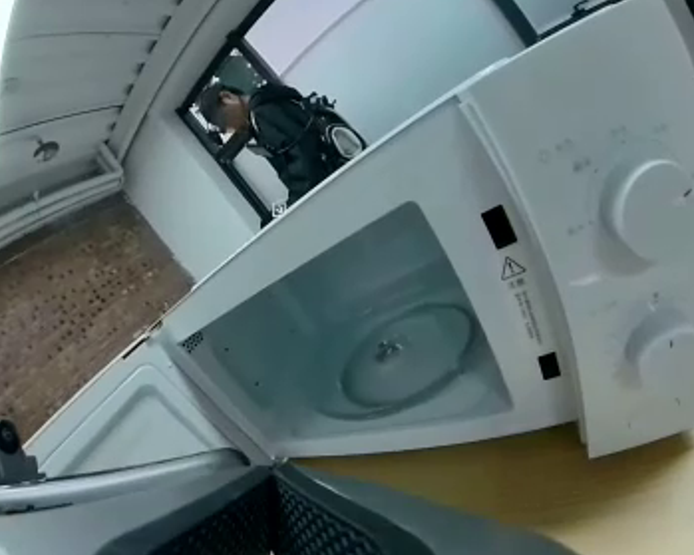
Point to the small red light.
I don't see a small red light.
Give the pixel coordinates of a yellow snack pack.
I can't spot any yellow snack pack.
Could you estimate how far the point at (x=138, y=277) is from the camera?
I'd say 241 cm.
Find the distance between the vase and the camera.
I don't see any vase in this image.
